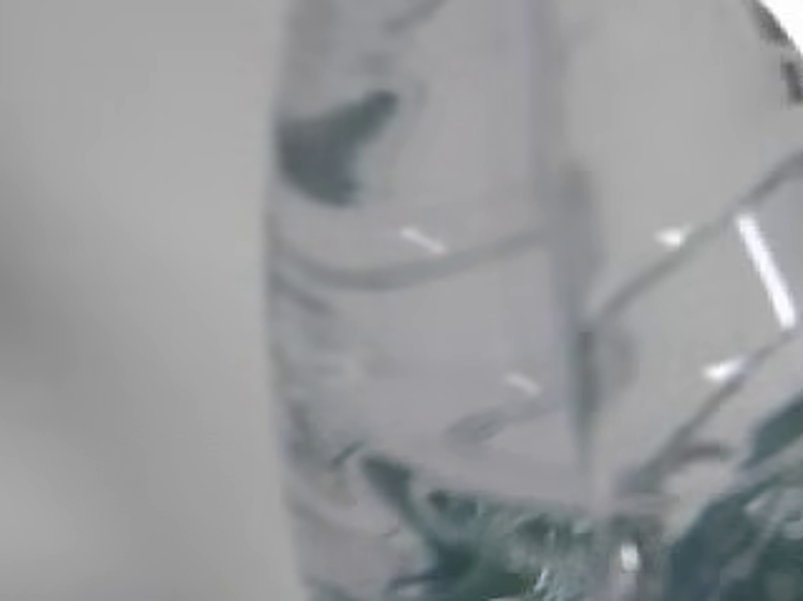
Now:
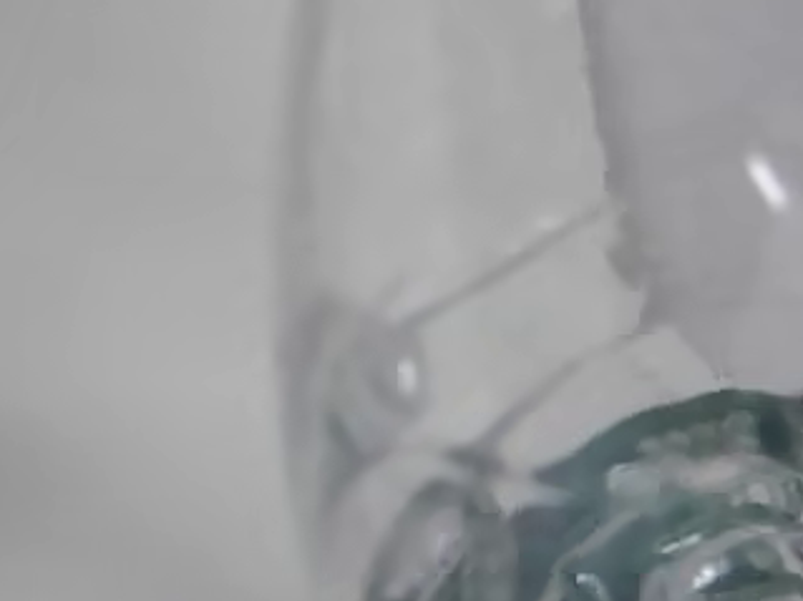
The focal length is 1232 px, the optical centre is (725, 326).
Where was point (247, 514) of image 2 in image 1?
[164, 357]
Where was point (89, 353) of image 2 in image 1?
[75, 137]
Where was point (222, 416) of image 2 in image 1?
[175, 249]
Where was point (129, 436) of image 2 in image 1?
[83, 236]
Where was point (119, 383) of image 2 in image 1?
[92, 179]
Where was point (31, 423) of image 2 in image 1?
out of view
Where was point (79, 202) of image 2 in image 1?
out of view
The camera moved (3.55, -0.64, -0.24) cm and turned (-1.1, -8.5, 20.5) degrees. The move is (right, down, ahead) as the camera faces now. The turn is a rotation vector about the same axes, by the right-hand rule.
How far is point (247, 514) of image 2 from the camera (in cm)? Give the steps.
In image 1: (164, 357)
Lens distortion: small
Without the rotation = (164, 357) rotated by (1.1, 8.5, -20.5) degrees = (408, 486)
Disparity in x = 408 - 247 = 161 px
Pixels from centre = 408 - 725 = -317 px
Depth = (focal length * move right - pixels from centre * move ahead) / disparity = (1232 * 3.55 - (-317) * (-0.24)) / 161 = (4373.6 - 76.08) / 161 = 4297.52 / 161 = 26.7 cm
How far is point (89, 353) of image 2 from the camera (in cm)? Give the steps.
In image 1: (75, 137)
Lens distortion: small
Without the rotation = (75, 137) rotated by (1.1, 8.5, -20.5) degrees = (263, 320)
Disparity in x = 263 - 89 = 174 px
Pixels from centre = 263 - 725 = -462 px
Depth = (focal length * move right - pixels from centre * move ahead) / disparity = (1232 * 3.55 - (-462) * (-0.24)) / 174 = (4373.6 - 110.88) / 174 = 4262.72 / 174 = 24.5 cm
